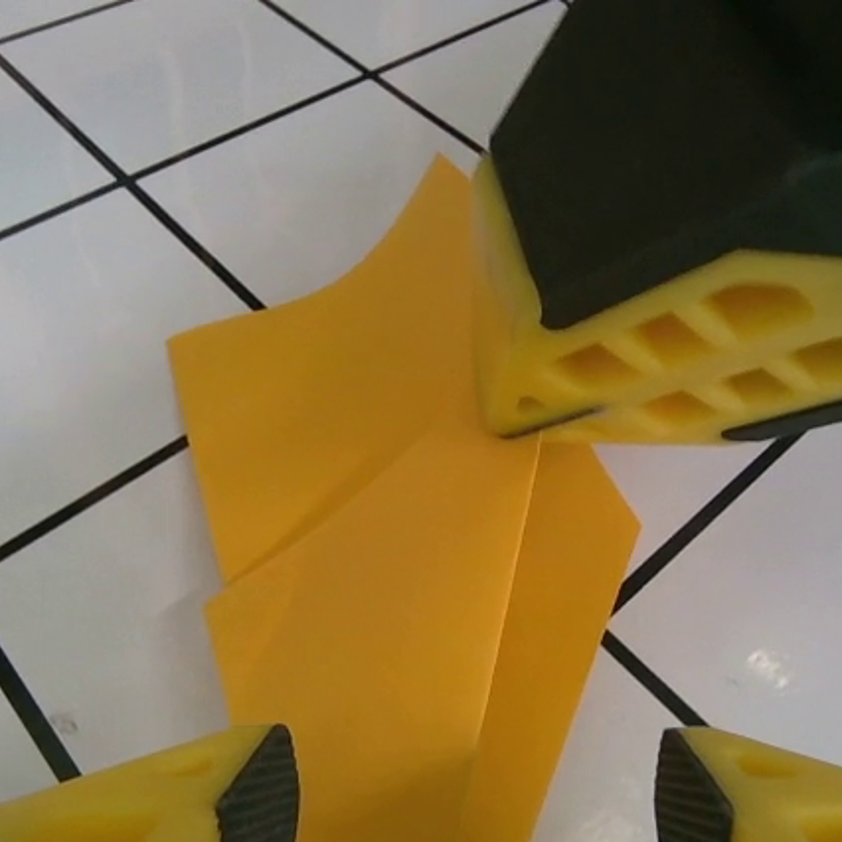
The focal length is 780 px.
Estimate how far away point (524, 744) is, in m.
0.158
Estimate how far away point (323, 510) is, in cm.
18.2
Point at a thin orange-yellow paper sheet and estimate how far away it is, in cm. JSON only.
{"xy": [331, 386], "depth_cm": 20.2}
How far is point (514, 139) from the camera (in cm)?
10.5
